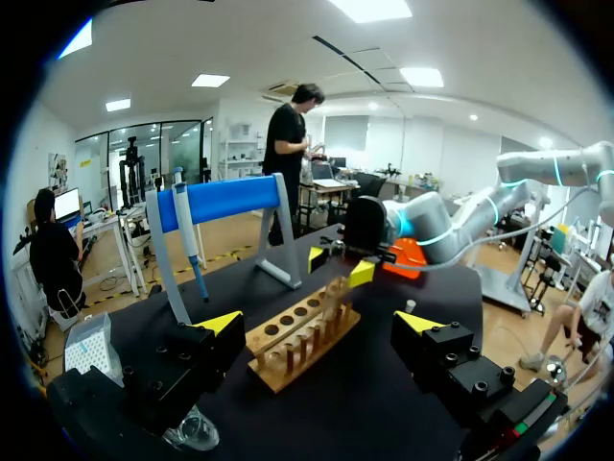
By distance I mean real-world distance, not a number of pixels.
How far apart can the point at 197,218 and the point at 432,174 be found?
466.8 cm

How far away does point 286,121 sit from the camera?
123.2 cm

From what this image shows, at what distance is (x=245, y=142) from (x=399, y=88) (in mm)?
3552

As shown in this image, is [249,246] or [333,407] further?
[249,246]

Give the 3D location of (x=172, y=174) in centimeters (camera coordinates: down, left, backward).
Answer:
(-177.6, 388.1, -423.8)

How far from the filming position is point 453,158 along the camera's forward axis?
374.4 centimetres

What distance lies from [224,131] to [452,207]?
4.673 m

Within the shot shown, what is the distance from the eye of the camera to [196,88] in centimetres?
263.1

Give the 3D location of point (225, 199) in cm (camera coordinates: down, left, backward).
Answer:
(-7.7, 17.1, -35.0)

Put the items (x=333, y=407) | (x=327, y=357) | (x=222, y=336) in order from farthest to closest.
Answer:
(x=327, y=357)
(x=333, y=407)
(x=222, y=336)

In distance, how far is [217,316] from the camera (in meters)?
0.379

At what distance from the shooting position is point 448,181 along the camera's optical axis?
13.076 feet

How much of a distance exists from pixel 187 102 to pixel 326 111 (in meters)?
3.772

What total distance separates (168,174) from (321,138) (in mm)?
4737

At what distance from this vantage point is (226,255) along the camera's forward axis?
214.2cm

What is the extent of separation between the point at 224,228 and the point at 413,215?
2.993 metres

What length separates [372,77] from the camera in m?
2.462

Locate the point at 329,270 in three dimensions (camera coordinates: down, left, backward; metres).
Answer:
(0.087, -0.036, -0.595)

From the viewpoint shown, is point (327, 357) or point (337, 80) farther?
point (337, 80)

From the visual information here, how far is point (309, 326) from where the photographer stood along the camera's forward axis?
32.1cm

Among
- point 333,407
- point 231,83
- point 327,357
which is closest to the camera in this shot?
point 333,407

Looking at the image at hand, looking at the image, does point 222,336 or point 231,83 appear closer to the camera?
point 222,336

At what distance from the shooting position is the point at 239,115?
12.959ft
